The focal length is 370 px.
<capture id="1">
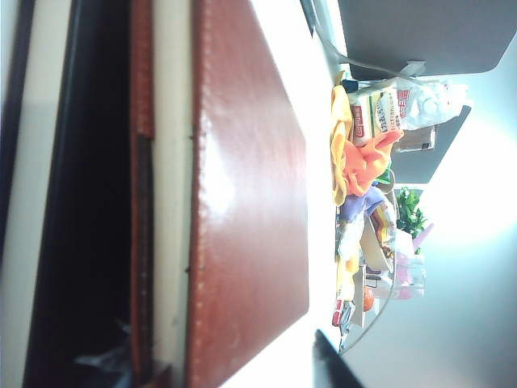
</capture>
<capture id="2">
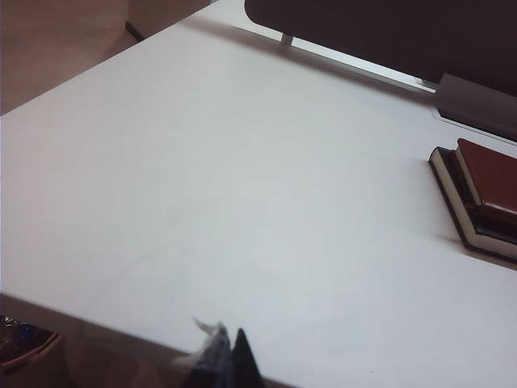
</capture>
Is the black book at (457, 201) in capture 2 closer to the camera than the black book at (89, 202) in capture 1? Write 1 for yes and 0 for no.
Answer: 0
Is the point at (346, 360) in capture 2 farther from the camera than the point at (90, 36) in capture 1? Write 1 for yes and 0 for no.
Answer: 1
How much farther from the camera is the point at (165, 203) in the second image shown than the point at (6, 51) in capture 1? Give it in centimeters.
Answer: 19.8 centimeters
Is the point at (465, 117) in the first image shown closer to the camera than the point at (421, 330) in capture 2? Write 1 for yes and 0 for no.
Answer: 0
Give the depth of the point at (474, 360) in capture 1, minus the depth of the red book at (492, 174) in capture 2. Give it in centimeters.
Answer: 333.8 centimeters
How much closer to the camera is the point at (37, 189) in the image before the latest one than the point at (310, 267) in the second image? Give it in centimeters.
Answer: 19.2 centimeters
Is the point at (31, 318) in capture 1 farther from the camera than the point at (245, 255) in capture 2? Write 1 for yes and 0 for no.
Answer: 0
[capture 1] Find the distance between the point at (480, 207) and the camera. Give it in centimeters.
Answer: around 363.2 centimeters
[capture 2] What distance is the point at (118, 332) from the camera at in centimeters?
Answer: around 21.4 centimeters
